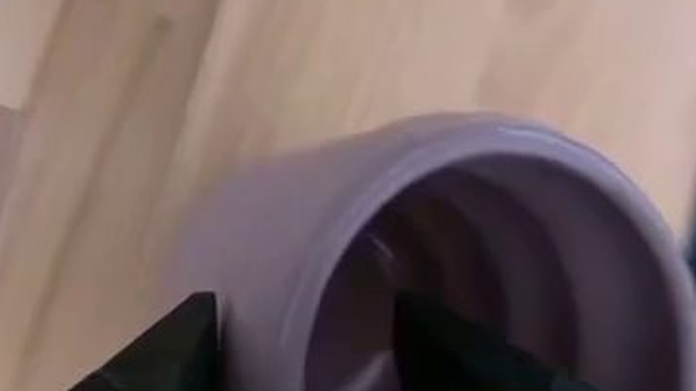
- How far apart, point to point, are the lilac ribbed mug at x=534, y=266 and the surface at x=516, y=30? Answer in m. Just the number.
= 0.125
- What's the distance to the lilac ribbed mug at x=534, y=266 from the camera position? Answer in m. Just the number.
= 0.139
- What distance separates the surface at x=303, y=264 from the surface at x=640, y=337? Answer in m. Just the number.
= 0.070
